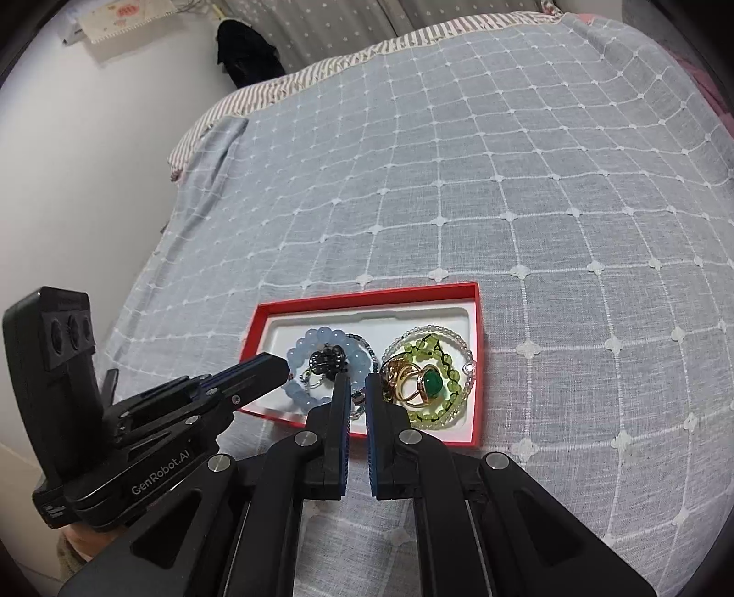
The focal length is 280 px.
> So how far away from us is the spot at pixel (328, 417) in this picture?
9.3cm
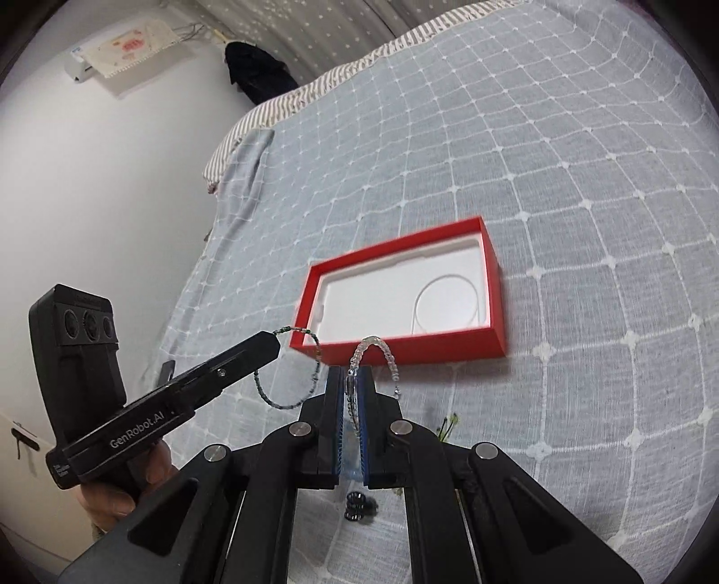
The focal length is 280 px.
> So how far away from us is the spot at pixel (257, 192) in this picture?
81.1cm
